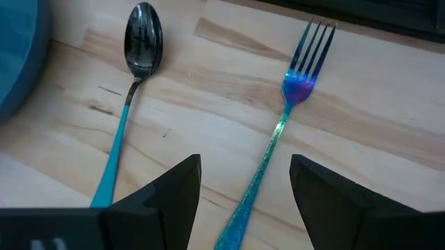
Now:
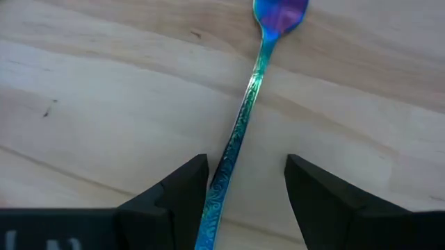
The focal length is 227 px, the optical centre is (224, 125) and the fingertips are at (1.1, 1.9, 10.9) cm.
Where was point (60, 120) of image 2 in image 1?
[171, 140]
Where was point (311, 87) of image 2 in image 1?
[313, 133]
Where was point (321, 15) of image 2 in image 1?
[320, 93]
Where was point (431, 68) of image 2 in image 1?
[391, 129]
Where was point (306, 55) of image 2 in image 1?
[310, 115]
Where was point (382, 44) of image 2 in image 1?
[358, 112]
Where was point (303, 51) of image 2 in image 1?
[309, 112]
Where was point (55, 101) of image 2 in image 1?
[169, 129]
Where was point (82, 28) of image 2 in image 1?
[189, 93]
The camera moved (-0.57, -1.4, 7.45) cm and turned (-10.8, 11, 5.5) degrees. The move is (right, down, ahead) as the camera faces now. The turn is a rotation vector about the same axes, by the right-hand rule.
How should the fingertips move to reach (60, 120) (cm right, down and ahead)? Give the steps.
Match in image 1: (171, 140)
Lens distortion: small
Without the rotation = (171, 140) rotated by (10.8, -11, -5.5) degrees = (122, 104)
Parallax in x = 122 - 60 = 62 px
Pixels from centre = 122 - 224 = -102 px
Depth = (focal length · move right - pixels from centre · move ahead) / parallax = (227 · (-0.57) - (-102) · 7.45) / 62 = (-129.39 - (-759.9)) / 62 = 630.51 / 62 = 10.2 cm
Right of the camera = (x - centre x) · depth / focal length = (60 - 224) · 10.2 / 227 = -7.4 cm
Down from the camera = (y - centre y) · depth / focal length = (120 - 125) · 10.2 / 227 = -0.2 cm
Offset = (right, down, depth) - fingertips = (-7.4, -0.2, 10.2) - (1.1, 1.9, 10.9) = (-8.5, -2.1, -0.7) cm
Would closing now pinch that exact spot? no
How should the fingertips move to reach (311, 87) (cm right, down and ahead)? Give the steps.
Match in image 1: (313, 133)
Lens distortion: small
Without the rotation = (313, 133) rotated by (10.8, -11, -5.5) degrees = (265, 84)
Parallax in x = 265 - 311 = -46 px
Pixels from centre = 265 - 224 = 41 px
Depth = (focal length · move right - pixels from centre · move ahead) / parallax = (227 · (-0.57) - 41 · 7.45) / (-46) = (-129.39 - 305.45) / (-46) = -434.84 / (-46) = 9.5 cm
Right of the camera = (x - centre x) · depth / focal length = (311 - 224) · 9.5 / 227 = 3.6 cm
Down from the camera = (y - centre y) · depth / focal length = (87 - 125) · 9.5 / 227 = -1.6 cm
Offset = (right, down, depth) - fingertips = (3.6, -1.6, 9.5) - (1.1, 1.9, 10.9) = (2.5, -3.5, -1.4) cm
Would closing now pinch that exact spot? no
